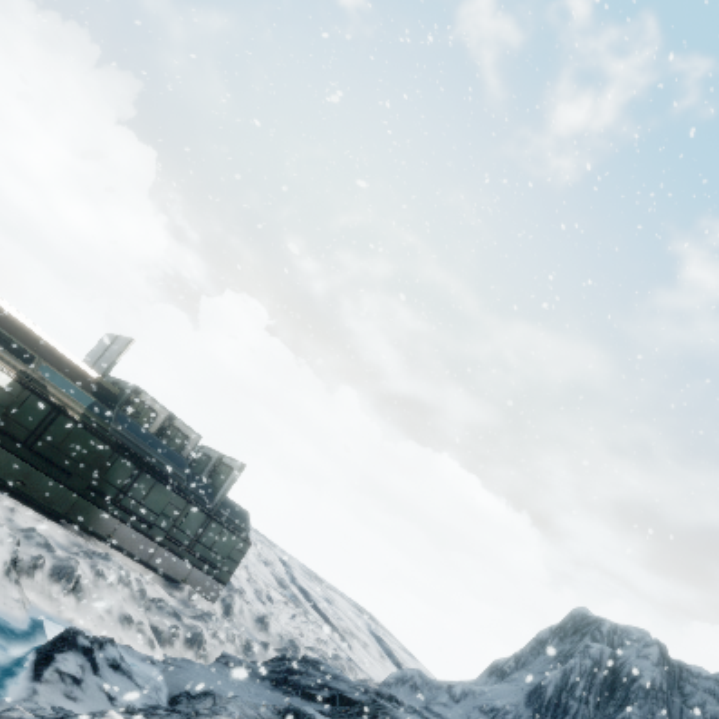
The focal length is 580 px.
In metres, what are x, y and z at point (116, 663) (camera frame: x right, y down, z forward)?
(-5.14, 6.36, 12.35)

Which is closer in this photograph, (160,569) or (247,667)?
(247,667)

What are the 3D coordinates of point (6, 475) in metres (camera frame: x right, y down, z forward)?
(-10.68, 3.46, 17.13)

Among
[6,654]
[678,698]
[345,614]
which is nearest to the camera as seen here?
[6,654]

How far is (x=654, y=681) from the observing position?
29422 mm

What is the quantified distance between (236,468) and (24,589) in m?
10.6

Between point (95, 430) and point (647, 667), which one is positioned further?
point (647, 667)

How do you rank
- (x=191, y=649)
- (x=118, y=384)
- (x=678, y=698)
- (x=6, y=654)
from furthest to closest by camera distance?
(x=678, y=698) → (x=118, y=384) → (x=191, y=649) → (x=6, y=654)

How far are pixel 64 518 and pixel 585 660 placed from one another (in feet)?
84.5

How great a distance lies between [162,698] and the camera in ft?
42.6

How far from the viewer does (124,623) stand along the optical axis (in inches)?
598

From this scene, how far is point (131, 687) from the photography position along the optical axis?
1213cm

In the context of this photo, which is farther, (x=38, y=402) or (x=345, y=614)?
(x=345, y=614)

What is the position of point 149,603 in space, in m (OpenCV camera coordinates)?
(-6.42, 7.35, 17.72)

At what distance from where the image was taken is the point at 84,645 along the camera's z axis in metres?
11.1

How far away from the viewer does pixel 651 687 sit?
29.1 m

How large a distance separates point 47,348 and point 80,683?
13.0m

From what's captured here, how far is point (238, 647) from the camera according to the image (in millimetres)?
19927

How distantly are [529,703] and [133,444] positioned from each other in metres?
23.0

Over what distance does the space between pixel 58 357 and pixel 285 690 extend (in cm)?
1318

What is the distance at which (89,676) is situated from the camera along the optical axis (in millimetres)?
10588

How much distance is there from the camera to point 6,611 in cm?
1152

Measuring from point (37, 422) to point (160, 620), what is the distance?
7.00m
